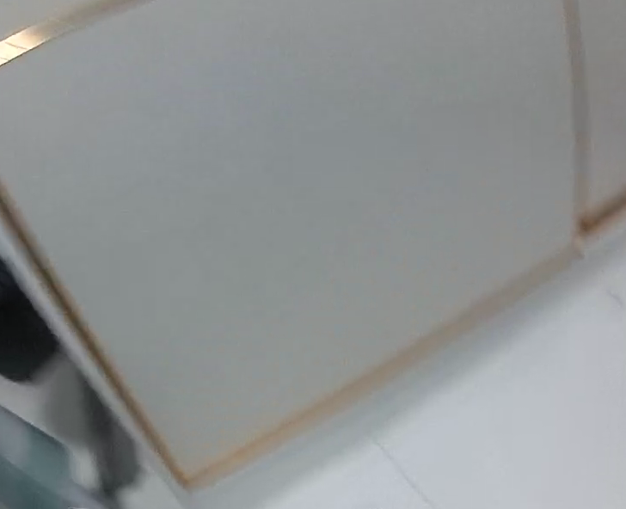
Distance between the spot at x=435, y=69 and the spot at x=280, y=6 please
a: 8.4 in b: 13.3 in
a: 8.4 in
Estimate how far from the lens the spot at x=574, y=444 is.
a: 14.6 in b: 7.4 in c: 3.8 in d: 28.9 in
d: 28.9 in
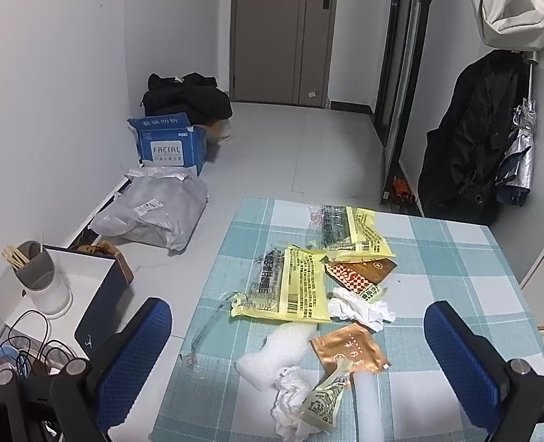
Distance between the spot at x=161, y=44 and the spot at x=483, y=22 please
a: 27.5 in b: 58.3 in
b: 58.3 in
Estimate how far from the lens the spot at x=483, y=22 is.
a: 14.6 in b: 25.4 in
a: 14.6 in
